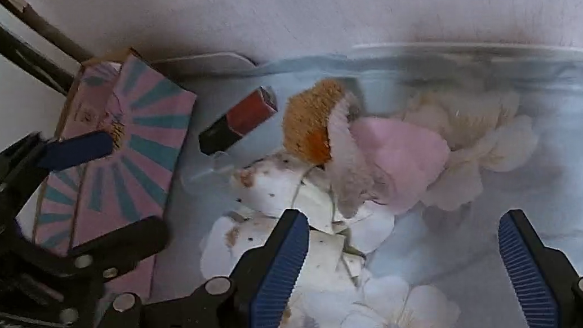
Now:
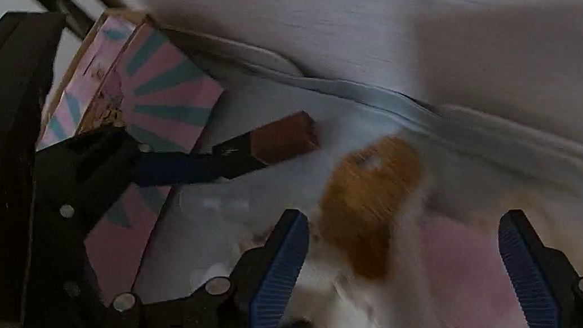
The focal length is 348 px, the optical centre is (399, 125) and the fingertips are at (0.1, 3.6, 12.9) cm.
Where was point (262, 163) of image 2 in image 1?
[239, 135]
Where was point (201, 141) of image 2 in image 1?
[187, 140]
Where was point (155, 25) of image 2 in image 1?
[137, 55]
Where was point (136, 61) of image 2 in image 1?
[128, 84]
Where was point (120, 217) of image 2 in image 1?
[132, 214]
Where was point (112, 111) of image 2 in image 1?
[117, 126]
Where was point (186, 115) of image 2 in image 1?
[172, 122]
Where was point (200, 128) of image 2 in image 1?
[184, 130]
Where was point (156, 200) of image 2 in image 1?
[159, 195]
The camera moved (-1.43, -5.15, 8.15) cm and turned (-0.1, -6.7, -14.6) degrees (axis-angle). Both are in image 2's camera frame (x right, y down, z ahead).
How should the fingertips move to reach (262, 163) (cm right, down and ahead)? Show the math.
Same point in image 1: (239, 135)
Lens distortion: too large to triangulate
Depth by eye ≈ 22.3 cm
Right of the camera ≈ -9.3 cm
Down from the camera ≈ 2.6 cm
From the fingertips = (right, down, depth) - fingertips = (-9.3, 2.6, 22.3) - (0.1, 3.6, 12.9) = (-9.4, -1.0, 9.4) cm
Between the fingers? no
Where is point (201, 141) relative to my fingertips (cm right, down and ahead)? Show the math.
Same point in image 1: (187, 140)
Lens distortion: too large to triangulate
Depth by eye ≈ 26.5 cm
Right of the camera ≈ -17.1 cm
Down from the camera ≈ 1.4 cm
From the fingertips = (right, down, depth) - fingertips = (-17.1, 1.4, 26.5) - (0.1, 3.6, 12.9) = (-17.2, -2.2, 13.6) cm
Between the fingers? no
